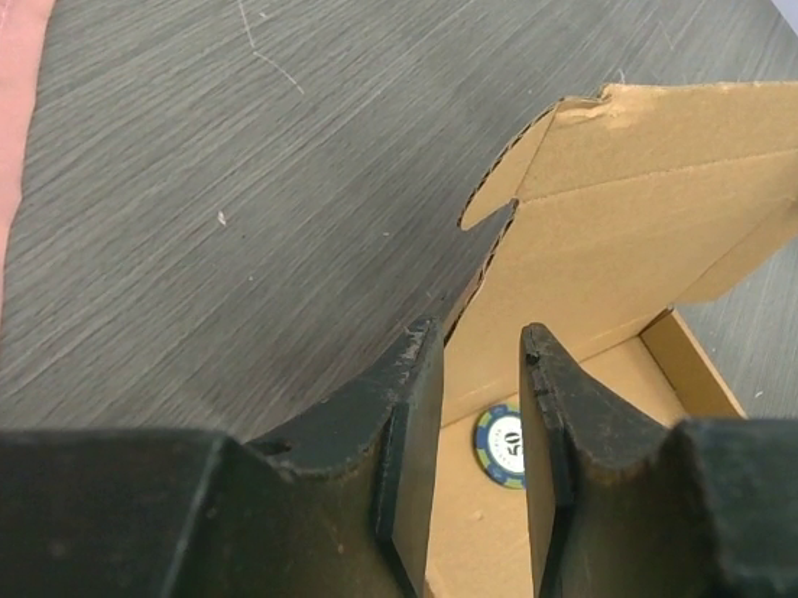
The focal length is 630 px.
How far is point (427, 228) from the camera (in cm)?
31.9
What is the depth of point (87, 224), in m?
0.232
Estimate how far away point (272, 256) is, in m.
0.268
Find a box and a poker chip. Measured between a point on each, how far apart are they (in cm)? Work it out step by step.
Box: pixel (674, 146), depth ≈ 17.5 cm
Poker chip: pixel (499, 425), depth ≈ 29.8 cm
Difference across the image ≈ 12.1 cm
Depth difference = 29.8 - 17.5 = 12.3 cm
Total distance = sqrt(difference across the image^2 + depth difference^2) = sqrt(12.1^2 + 12.3^2) = 17.3 cm
